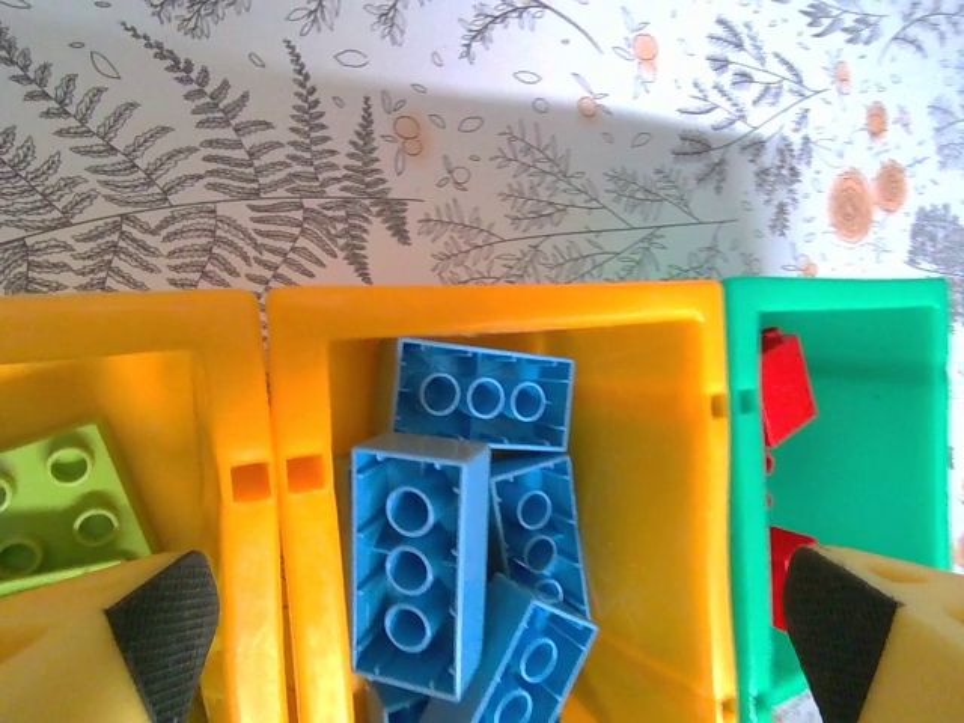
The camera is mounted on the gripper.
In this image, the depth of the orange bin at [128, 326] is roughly ten centimetres.
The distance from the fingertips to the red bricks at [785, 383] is nineteen centimetres.
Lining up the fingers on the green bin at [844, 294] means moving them eleven centimetres to the right and one centimetre up.
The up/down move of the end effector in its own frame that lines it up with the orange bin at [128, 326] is four centimetres up.
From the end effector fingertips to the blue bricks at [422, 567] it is seven centimetres.
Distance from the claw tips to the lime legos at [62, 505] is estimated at eleven centimetres.
